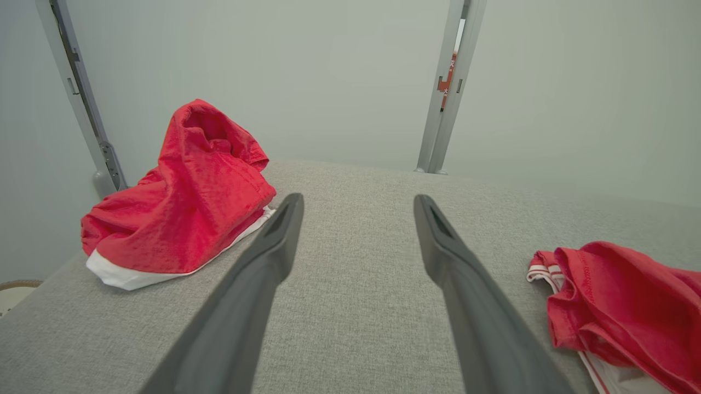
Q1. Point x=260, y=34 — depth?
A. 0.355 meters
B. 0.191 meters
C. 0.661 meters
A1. C. 0.661 meters

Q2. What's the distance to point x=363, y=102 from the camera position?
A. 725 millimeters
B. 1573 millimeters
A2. A. 725 millimeters

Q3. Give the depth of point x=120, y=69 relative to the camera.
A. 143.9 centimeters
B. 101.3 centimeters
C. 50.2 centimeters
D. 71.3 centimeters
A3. D. 71.3 centimeters

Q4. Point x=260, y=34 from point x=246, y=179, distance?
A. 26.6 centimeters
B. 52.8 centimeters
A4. B. 52.8 centimeters

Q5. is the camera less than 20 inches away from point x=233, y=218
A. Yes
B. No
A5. A. Yes

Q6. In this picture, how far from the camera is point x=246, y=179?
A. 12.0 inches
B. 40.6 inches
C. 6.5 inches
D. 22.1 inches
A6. A. 12.0 inches

